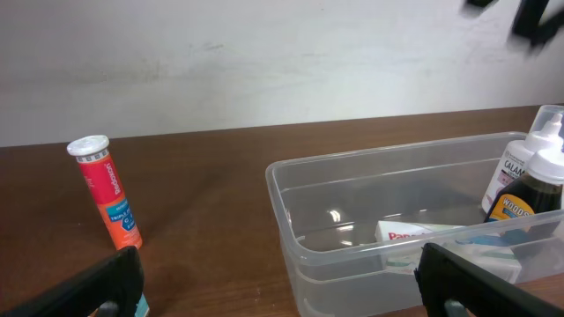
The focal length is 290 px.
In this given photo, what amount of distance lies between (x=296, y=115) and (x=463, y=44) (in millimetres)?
389

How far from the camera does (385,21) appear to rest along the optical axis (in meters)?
0.569

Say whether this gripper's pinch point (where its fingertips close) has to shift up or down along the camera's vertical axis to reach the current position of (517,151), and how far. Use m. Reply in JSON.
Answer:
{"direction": "up", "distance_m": 0.043}

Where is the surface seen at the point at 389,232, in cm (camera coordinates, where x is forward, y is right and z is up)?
(29.7, 11.0, -7.7)

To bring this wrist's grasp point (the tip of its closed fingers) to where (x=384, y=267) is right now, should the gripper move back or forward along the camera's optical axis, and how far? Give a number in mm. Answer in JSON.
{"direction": "forward", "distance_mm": 116}

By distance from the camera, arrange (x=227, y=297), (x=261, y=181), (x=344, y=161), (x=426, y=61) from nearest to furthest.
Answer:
(x=227, y=297) < (x=344, y=161) < (x=261, y=181) < (x=426, y=61)

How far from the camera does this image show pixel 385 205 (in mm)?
352

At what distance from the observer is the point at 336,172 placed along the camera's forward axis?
1.027 ft

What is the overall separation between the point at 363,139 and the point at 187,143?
35.1 cm

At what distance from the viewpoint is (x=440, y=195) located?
0.359 meters

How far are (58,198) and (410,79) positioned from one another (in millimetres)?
693

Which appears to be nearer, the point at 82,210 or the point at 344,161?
the point at 344,161

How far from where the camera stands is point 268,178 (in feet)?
0.908

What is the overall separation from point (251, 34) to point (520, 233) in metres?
0.508

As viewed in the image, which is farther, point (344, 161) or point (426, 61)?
point (426, 61)

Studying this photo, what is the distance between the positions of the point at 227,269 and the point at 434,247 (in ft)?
0.839

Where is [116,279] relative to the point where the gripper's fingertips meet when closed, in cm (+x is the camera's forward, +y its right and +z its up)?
(-1.5, -4.7, -0.1)

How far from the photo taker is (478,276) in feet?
0.228

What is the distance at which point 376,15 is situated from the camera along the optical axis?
1.842 ft

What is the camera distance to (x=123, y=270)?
8.4 centimetres

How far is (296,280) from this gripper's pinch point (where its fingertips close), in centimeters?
14.2

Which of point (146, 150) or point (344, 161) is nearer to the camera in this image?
point (344, 161)

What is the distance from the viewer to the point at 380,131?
1.954 feet

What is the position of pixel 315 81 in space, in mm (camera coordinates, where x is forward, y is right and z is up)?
(607, 66, 165)

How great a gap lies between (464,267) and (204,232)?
319 mm

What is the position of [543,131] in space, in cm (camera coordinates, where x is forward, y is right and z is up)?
(28.8, 26.4, 2.8)

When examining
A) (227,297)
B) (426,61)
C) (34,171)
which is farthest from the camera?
(426,61)
